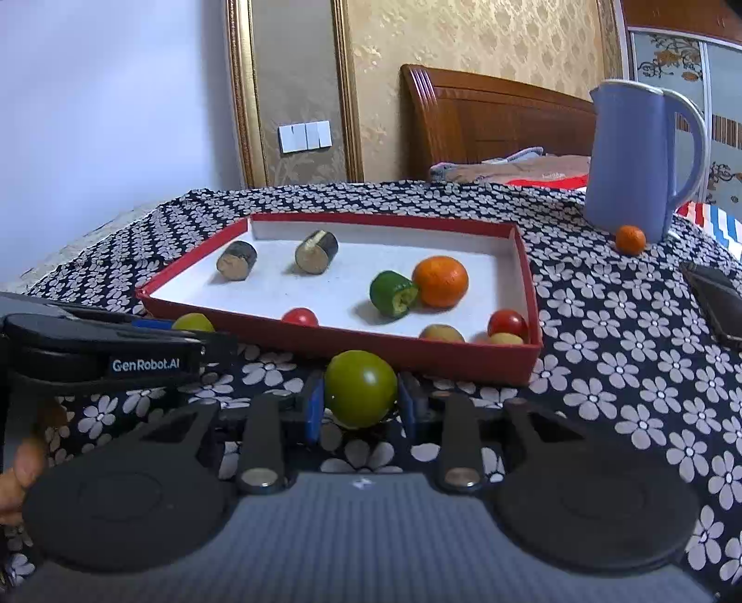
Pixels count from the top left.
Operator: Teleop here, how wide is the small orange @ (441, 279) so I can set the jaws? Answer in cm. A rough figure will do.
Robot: 4 centimeters
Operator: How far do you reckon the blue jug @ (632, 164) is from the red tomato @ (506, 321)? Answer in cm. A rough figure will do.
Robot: 37 centimeters
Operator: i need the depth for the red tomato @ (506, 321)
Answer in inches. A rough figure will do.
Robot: 8 inches
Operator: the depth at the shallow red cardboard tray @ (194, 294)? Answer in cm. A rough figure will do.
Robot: 33 centimeters
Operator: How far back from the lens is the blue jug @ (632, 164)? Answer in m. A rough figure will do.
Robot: 0.35 meters
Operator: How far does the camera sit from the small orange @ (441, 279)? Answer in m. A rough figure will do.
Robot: 0.26 meters
